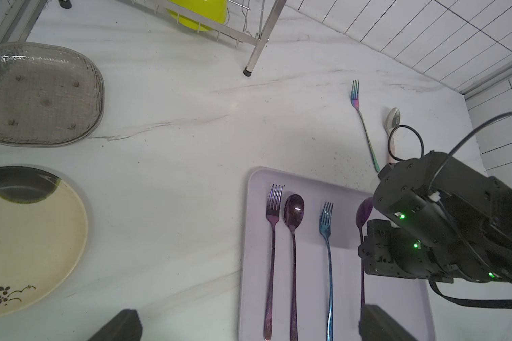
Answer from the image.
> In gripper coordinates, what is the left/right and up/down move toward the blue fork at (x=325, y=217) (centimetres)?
Right by 16.2 cm; down by 14.4 cm
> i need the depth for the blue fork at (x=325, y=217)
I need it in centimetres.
~41.1 cm
